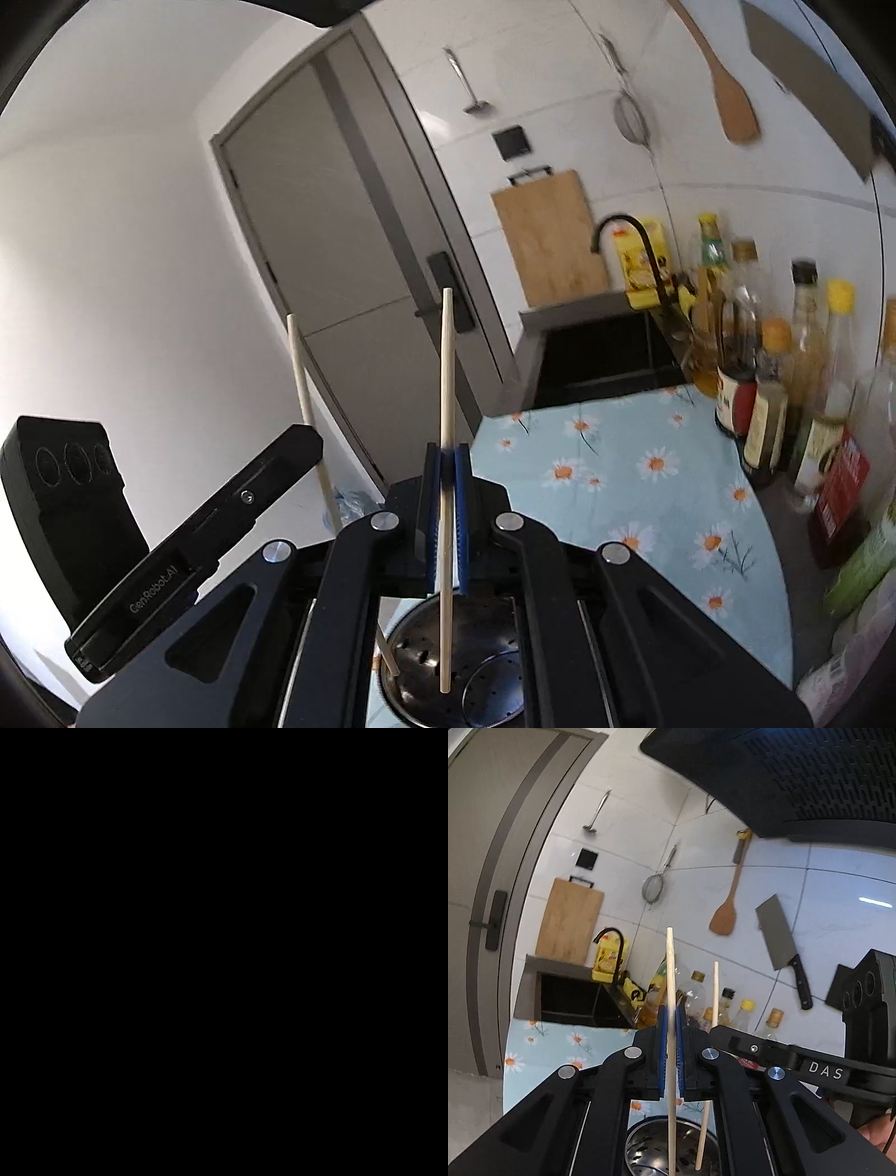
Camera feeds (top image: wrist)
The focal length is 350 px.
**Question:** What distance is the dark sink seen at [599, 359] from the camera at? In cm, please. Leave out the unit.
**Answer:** 93.8

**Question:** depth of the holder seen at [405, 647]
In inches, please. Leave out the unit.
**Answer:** 6.5

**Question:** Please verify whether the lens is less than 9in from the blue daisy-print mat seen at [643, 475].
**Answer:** nope

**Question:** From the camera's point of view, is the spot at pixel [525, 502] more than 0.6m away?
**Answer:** nope

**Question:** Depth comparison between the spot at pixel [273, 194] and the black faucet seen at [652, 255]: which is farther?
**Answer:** spot at pixel [273, 194]

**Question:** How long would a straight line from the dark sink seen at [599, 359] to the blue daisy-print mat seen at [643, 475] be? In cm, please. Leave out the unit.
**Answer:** 61.2

